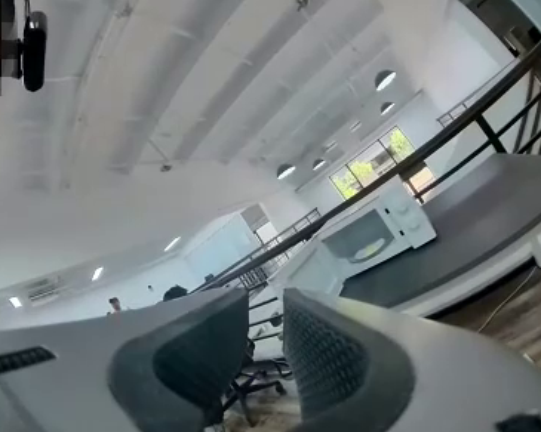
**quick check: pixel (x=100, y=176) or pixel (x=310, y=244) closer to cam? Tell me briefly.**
Looks like pixel (x=310, y=244).

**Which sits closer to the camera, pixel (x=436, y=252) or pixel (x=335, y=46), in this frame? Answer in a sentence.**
Pixel (x=436, y=252) sits closer.

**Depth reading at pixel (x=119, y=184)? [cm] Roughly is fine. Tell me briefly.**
393 centimeters from the camera.

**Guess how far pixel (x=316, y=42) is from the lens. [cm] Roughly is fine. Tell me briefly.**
Roughly 347 centimeters from the viewpoint.

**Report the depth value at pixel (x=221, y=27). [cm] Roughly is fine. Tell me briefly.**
Around 224 centimeters.

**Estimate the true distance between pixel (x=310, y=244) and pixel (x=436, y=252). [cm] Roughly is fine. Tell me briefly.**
Just about 49 centimeters.

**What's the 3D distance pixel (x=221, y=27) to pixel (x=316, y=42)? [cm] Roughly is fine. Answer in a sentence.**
I'd say 215 centimeters.

